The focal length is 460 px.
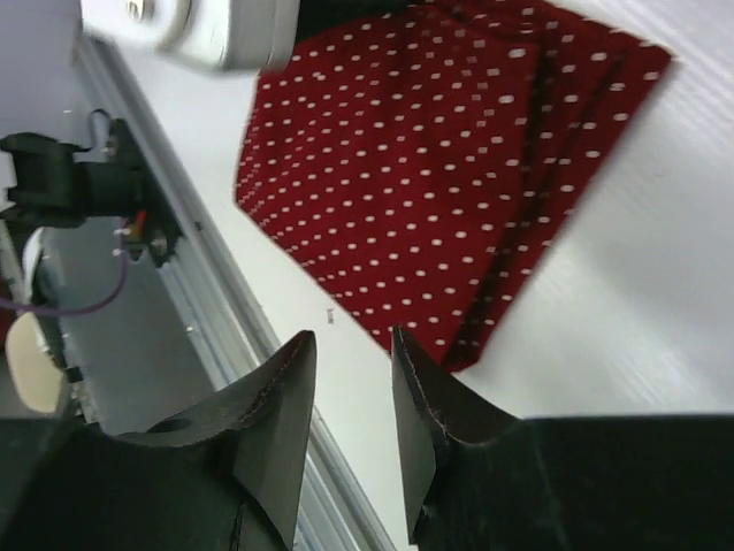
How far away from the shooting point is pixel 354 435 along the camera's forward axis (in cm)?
33.8

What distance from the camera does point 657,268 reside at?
0.629 feet

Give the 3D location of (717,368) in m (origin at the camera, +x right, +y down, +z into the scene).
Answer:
(0.142, 0.038, 0.181)

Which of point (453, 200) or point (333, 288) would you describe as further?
point (333, 288)

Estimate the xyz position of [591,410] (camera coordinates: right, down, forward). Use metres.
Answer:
(0.109, 0.065, 0.217)

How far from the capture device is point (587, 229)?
0.209m

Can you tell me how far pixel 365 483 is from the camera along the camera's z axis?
1.106ft

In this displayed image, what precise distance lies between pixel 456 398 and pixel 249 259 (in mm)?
343

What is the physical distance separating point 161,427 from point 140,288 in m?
0.572

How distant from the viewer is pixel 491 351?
0.251 metres

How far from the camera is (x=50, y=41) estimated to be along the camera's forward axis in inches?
24.84

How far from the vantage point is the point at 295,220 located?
0.339m

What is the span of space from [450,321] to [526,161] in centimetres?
9.4

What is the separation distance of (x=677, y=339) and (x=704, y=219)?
0.051 metres

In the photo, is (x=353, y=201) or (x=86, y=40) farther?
(x=86, y=40)

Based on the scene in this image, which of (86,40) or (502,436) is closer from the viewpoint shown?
(502,436)

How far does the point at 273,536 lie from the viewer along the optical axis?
8.2 centimetres

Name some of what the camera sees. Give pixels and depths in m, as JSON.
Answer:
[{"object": "red skirt", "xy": [436, 173], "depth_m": 0.253}]
